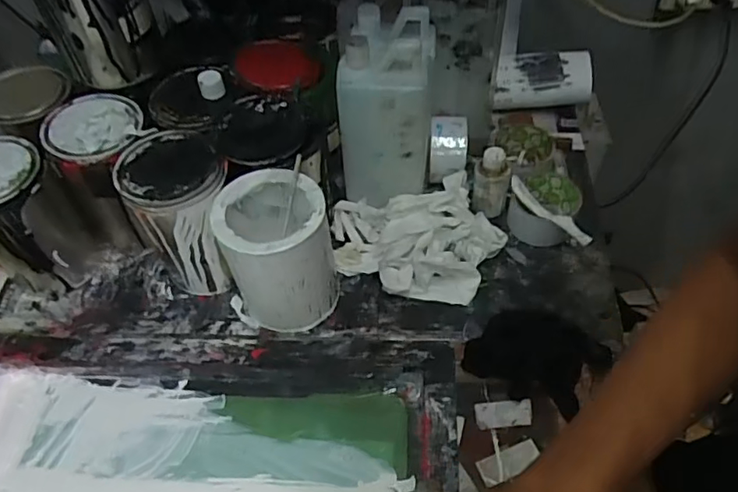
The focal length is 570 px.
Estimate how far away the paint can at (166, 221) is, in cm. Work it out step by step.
Edges: (192, 132), (192, 295)
Real size ≈ 18.1 cm
Apparent size = 295 − 132 = 163 px
Depth = focal length × real size / apparent size = 570 × 18.1 / 163 = 63.3 cm
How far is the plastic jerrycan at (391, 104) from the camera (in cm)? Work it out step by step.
Edges: (378, 6), (368, 204)
Real size ≈ 22.3 cm
Apparent size = √((378 − 368)² + (204 − 6)²) = 198 px
Depth = focal length × real size / apparent size = 570 × 22.3 / 198 = 64.2 cm
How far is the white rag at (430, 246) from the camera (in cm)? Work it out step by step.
Edges: (334, 238), (507, 238)
Real size ≈ 20.8 cm
Apparent size = 507 − 334 = 173 px
Depth = focal length × real size / apparent size = 570 × 20.8 / 173 = 68.5 cm
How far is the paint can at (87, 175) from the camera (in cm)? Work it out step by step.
Edges: (113, 93), (112, 248)
Real size ≈ 18.2 cm
Apparent size = √((113 − 112)² + (248 − 93)²) = 155 px
Depth = focal length × real size / apparent size = 570 × 18.2 / 155 = 66.9 cm
